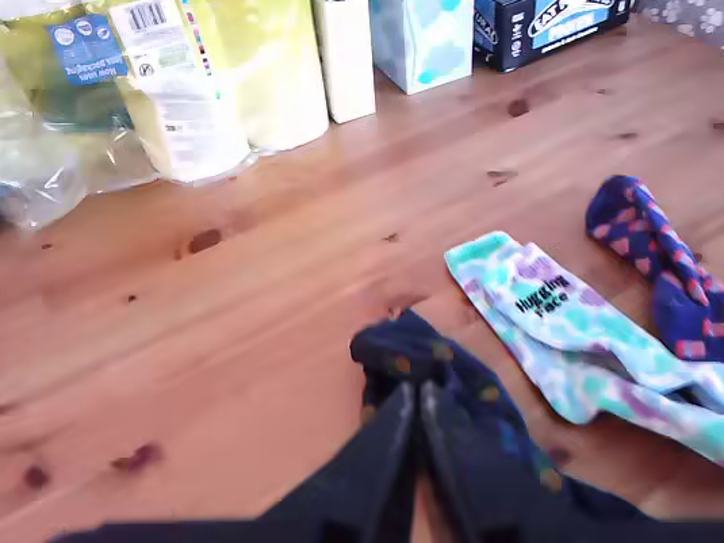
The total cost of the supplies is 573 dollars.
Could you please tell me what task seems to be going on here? Picking up socks
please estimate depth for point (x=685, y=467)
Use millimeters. 403 millimeters
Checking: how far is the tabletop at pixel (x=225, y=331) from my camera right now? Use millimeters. 540 millimeters
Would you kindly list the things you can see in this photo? There are several patterned socks, plastic-wrapped paper rolls, a few cartons or boxes, and a dark gripper on a wooden surface.
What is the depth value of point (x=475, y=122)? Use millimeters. 731 millimeters
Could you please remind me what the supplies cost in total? The supplies cost 573 dollars in total.
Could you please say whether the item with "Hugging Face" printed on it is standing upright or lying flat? Lying flat
